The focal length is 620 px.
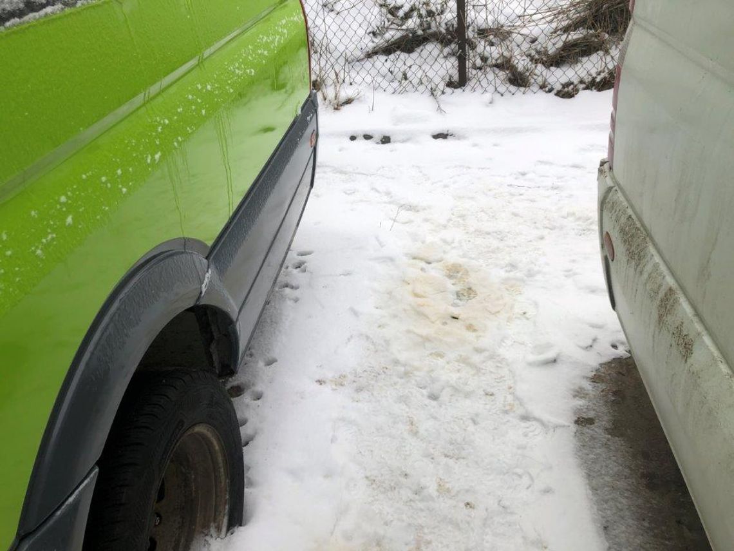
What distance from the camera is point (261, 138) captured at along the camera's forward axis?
2.20m

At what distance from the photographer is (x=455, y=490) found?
2.17m

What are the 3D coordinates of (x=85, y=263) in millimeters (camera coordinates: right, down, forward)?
(-502, -21, 1114)

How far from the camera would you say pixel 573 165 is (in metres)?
4.73

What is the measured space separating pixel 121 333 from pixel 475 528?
1.37 m

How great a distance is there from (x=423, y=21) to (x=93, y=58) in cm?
640

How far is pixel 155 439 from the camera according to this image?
1.41 meters

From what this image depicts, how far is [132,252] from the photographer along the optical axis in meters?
1.28

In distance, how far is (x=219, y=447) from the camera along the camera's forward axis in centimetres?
176

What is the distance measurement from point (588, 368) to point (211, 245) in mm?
1768

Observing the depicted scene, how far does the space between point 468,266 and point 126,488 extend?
2.50 metres

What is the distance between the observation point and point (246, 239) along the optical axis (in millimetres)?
2059

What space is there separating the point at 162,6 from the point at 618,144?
148 centimetres

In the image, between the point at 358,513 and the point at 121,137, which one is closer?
the point at 121,137

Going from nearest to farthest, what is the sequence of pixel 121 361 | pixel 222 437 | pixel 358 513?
pixel 121 361
pixel 222 437
pixel 358 513

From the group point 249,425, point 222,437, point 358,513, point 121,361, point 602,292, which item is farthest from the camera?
point 602,292

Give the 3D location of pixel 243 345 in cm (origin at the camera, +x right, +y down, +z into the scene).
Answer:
(-41, 23, 206)

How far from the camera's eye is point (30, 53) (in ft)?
3.29

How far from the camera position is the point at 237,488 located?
1.91m

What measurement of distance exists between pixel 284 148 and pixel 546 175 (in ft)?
8.85

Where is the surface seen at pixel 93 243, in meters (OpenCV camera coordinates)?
(-0.50, -0.06, 1.13)

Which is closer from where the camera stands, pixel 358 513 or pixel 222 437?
pixel 222 437

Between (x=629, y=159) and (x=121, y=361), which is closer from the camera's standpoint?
(x=121, y=361)
